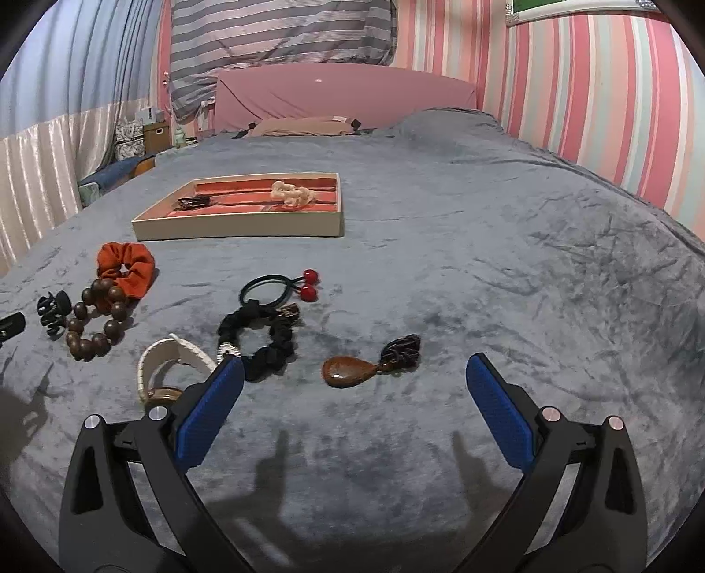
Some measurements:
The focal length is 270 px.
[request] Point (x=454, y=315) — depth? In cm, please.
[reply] 24.3 centimeters
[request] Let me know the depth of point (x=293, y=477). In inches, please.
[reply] 4.8 inches
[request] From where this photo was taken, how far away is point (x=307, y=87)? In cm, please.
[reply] 157.9 centimeters
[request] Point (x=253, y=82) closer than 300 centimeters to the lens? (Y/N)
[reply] Y
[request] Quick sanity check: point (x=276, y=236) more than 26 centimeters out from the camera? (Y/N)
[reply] Y
